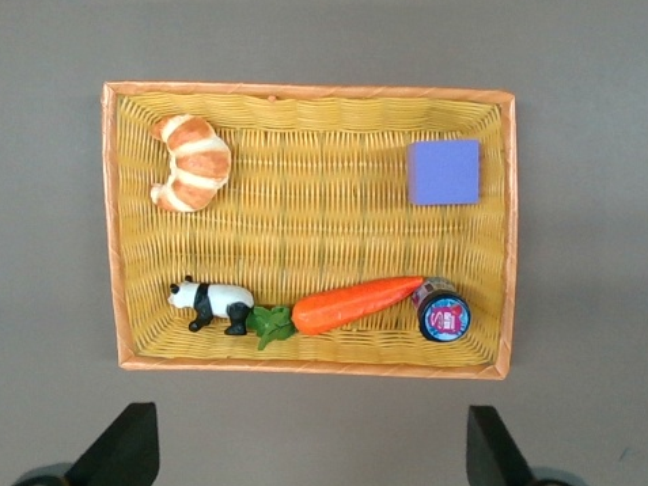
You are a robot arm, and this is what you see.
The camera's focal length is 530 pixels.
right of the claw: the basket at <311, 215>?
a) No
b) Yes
a
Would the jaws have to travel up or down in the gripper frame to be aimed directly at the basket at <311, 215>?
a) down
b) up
b
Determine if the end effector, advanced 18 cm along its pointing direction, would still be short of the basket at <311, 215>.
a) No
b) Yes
b
